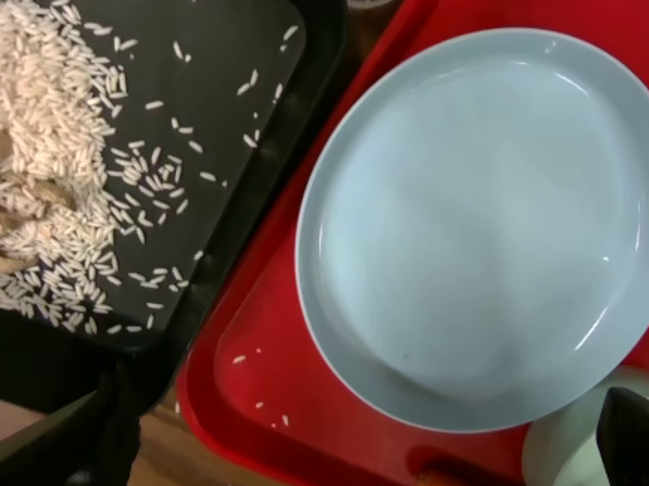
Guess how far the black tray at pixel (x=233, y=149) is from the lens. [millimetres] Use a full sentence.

The camera is separated from the black tray at pixel (x=233, y=149) by 204 millimetres.

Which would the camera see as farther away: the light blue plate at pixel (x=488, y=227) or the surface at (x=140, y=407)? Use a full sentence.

Measured from the camera, the farther of the light blue plate at pixel (x=488, y=227) and the surface at (x=140, y=407) is the light blue plate at pixel (x=488, y=227).

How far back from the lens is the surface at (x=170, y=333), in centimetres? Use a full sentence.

The surface at (x=170, y=333) appears at a camera distance of 21.9 centimetres.

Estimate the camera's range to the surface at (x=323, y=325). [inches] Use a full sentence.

Seen from the camera, the surface at (x=323, y=325) lies at a depth of 8.5 inches.

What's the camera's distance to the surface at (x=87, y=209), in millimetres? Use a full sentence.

Measured from the camera, the surface at (x=87, y=209) is 202 millimetres away.

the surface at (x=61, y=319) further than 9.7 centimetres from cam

yes

